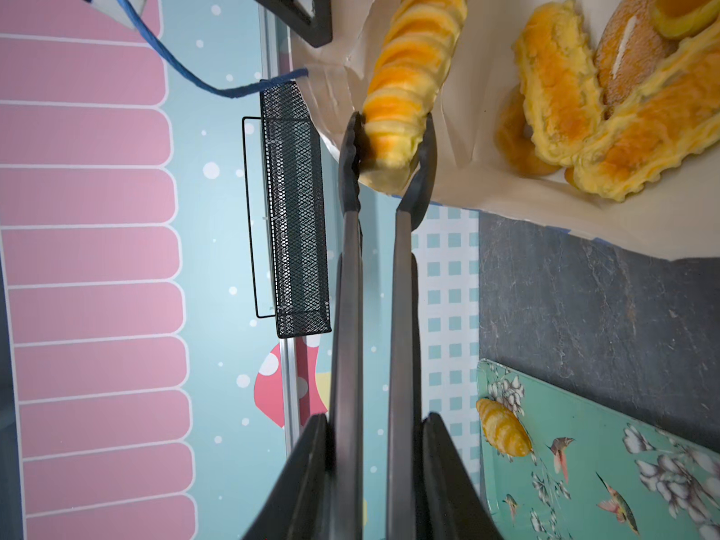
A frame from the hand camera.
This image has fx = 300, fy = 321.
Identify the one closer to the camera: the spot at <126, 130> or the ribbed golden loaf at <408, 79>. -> The ribbed golden loaf at <408, 79>.
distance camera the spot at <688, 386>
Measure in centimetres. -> Approx. 26.9 centimetres.
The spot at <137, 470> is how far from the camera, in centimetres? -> Approx. 65.6 centimetres.
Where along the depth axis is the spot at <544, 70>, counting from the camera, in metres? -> Approx. 0.281 metres.
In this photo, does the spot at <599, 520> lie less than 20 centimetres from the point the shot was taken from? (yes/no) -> No.
